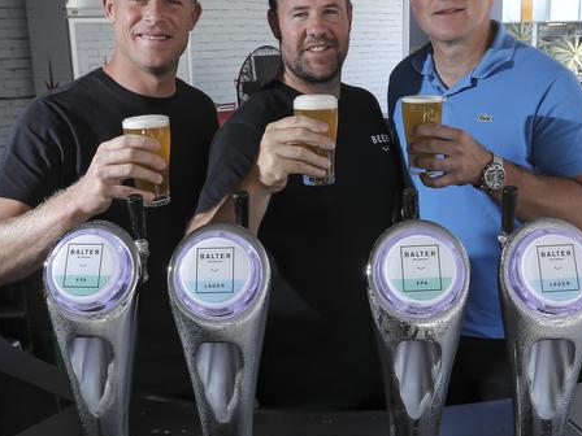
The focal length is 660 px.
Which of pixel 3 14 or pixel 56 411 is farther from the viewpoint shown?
pixel 3 14

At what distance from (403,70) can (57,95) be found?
890mm

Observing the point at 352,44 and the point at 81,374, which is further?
the point at 352,44

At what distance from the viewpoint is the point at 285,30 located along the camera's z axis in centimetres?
147

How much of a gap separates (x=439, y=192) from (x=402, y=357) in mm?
952

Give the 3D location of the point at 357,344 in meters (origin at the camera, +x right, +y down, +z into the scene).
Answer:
(0.15, 0.28, 1.49)

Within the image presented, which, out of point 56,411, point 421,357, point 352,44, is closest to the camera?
point 421,357

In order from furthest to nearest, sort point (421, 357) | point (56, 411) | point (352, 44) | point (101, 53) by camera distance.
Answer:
point (352, 44)
point (101, 53)
point (56, 411)
point (421, 357)

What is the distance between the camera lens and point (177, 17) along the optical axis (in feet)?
4.76

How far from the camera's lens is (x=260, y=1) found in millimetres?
6445

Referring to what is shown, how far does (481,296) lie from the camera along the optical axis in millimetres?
1559

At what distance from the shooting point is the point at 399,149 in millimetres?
1630

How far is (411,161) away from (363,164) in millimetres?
316

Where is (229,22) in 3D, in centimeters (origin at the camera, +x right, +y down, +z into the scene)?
(-58, -185, 622)

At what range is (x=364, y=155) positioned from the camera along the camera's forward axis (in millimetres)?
1528

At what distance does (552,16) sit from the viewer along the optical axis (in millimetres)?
12906

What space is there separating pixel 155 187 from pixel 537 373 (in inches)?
29.2

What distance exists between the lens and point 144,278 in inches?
29.0

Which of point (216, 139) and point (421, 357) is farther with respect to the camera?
point (216, 139)

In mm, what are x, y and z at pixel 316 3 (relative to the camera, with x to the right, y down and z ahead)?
(56, -475, 1447)

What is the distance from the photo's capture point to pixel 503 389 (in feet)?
5.03

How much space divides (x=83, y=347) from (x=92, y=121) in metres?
0.85

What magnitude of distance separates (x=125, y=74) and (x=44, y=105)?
19 centimetres
